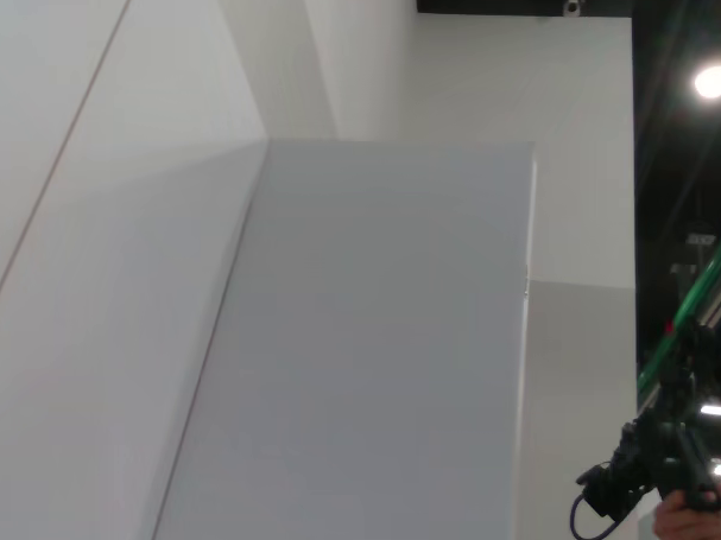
Question: If I'm looking through this camera, how far away is the spot at (619, 139)? I need it in meters.
Answer: Roughly 2.462 metres.

Question: Looking at this photo, what's the depth of the spot at (393, 264)? I need it in meters.
Answer: Roughly 0.955 metres.

Question: From this vantage point, how far off is the spot at (276, 294)? I need it in meters.
Answer: Roughly 0.941 metres.

Question: How far off is the spot at (160, 186) from whoever took this picture? I need it in meters.
Answer: Roughly 0.761 metres.

Question: How far away from the viewer does the spot at (545, 83) sit? I need it in meters.
Answer: Roughly 2.633 metres.

Question: I want to know how far the spot at (373, 112) is from the camera. I need it in meters.
Answer: Roughly 2.064 metres.

